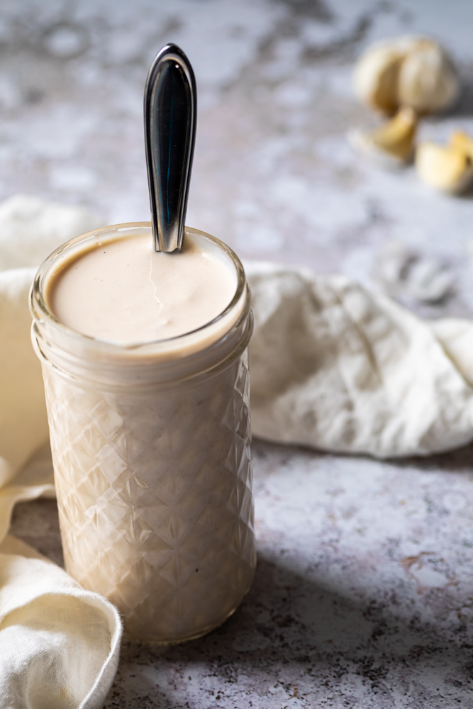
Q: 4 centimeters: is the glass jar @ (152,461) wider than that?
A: Yes
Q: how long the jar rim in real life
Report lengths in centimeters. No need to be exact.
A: I'd guess 7 centimeters.
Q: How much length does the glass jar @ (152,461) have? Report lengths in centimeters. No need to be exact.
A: That's around 13 centimeters.
